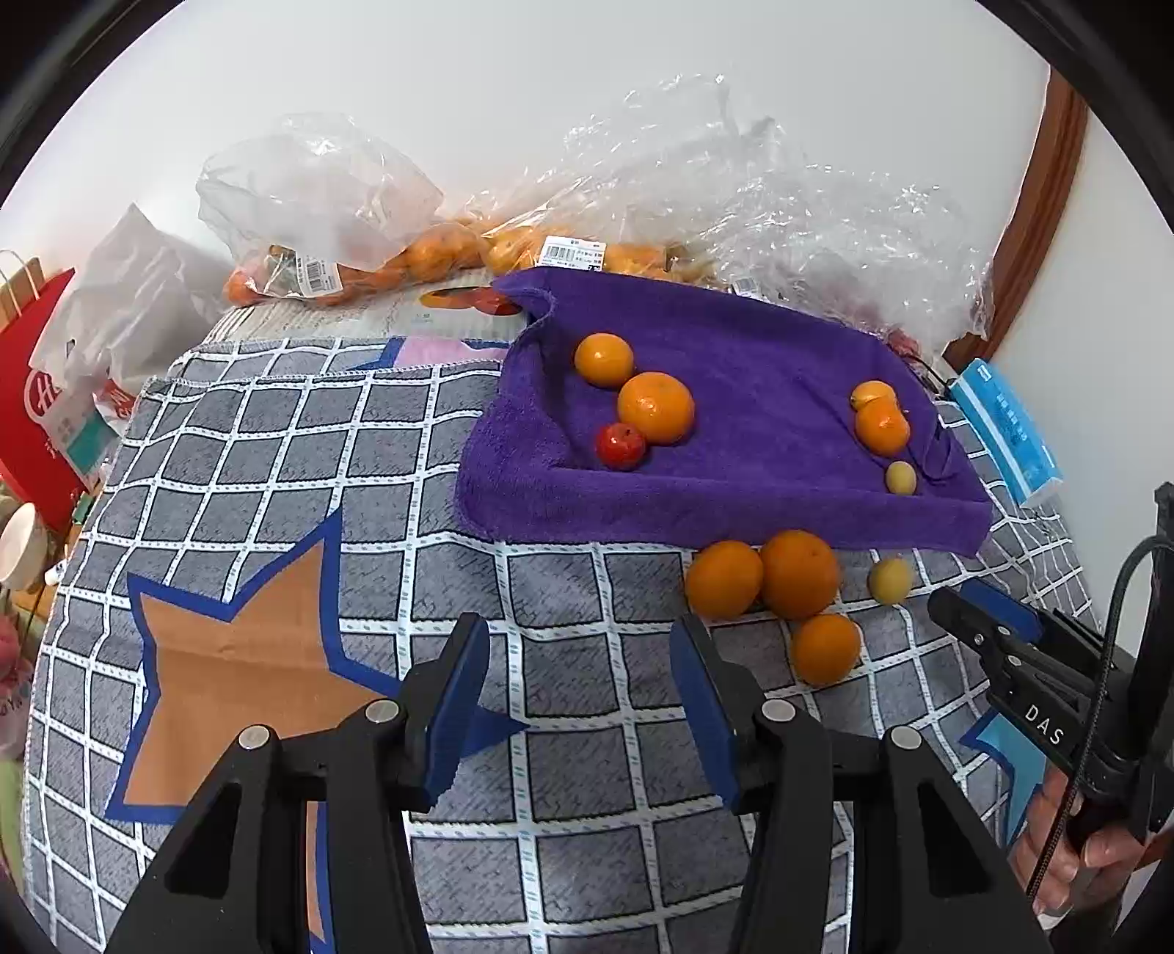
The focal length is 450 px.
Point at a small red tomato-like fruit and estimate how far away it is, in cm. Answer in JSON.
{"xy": [621, 445], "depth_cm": 21.7}
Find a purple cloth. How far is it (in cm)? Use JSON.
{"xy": [772, 455], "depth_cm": 25.8}
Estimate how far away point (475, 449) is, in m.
0.18
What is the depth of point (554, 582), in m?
0.19
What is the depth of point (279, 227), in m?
0.18
